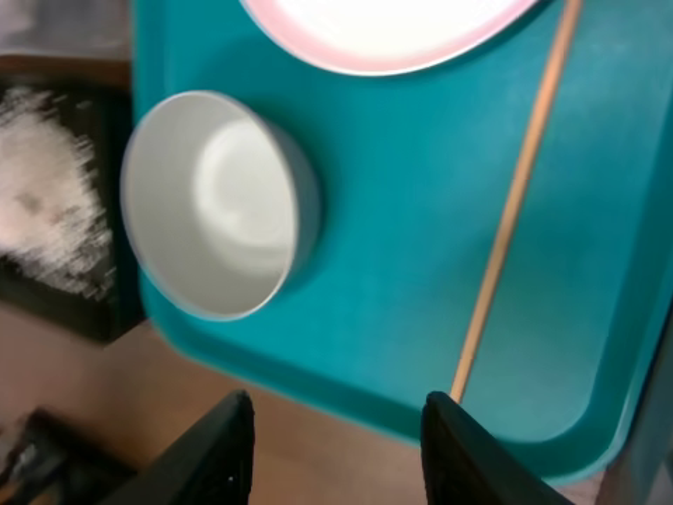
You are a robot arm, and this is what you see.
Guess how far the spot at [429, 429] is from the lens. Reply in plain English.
Roughly 0.090 m.

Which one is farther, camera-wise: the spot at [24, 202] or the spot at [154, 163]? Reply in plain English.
The farther one is the spot at [24, 202].

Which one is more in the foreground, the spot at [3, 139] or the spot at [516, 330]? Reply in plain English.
The spot at [516, 330] is closer to the camera.

